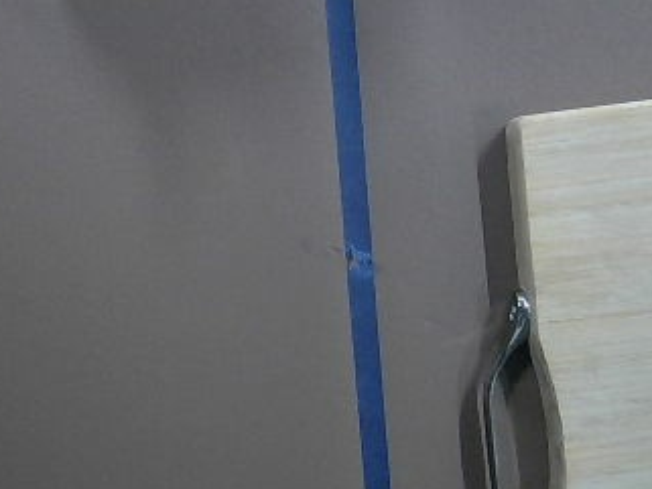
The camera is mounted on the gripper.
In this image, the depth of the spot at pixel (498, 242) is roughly 0.35 m.
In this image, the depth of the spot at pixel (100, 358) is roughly 0.34 m.
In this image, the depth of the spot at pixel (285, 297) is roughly 0.34 m.
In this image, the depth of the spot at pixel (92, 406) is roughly 0.34 m.
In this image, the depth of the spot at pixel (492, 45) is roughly 0.34 m.
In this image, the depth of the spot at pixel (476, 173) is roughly 0.35 m.
